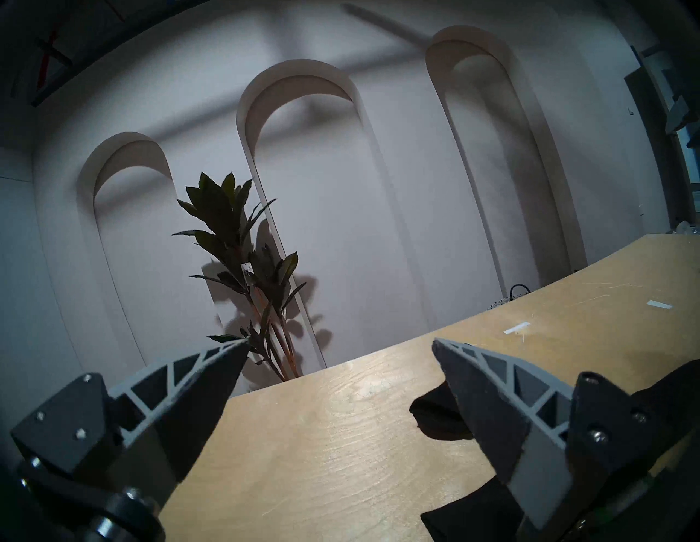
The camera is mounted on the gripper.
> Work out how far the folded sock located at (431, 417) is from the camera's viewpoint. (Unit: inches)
About 10.1 in from the camera.
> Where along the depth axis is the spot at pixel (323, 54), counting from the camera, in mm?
Maybe 1549 mm.
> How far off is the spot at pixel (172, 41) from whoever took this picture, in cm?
The camera is 147.1 cm from the spot at pixel (172, 41).
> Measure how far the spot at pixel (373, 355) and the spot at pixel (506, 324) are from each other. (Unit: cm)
My estimate is 23.5 cm.
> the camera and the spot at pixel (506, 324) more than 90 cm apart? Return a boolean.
False
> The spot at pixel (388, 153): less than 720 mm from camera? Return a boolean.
False
